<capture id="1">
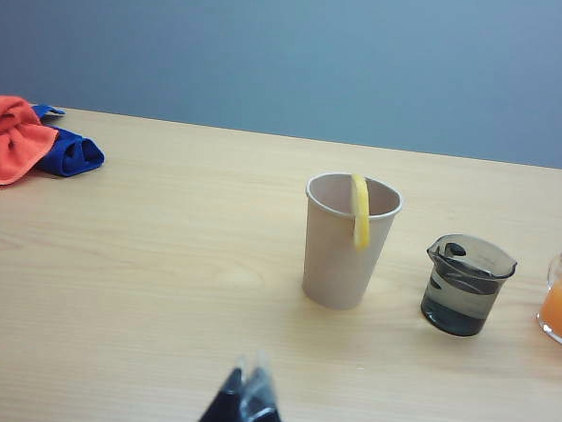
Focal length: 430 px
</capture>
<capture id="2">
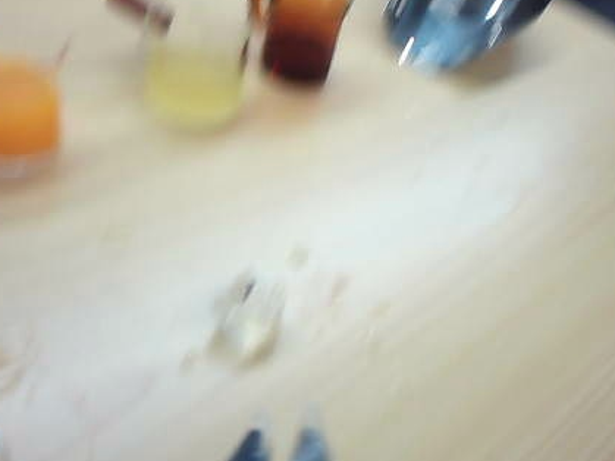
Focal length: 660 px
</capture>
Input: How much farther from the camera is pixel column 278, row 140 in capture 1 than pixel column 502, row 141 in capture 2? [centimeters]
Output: 23.2 centimetres
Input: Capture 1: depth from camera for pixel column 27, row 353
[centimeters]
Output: 27.7 centimetres
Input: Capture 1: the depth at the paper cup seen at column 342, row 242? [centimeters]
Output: 30.4 centimetres
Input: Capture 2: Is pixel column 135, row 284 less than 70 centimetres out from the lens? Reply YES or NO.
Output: YES
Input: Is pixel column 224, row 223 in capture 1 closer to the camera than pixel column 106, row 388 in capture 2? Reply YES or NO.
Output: NO
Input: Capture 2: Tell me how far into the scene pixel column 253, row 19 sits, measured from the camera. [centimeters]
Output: 50.7 centimetres
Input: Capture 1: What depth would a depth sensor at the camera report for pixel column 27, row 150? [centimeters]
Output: 48.1 centimetres
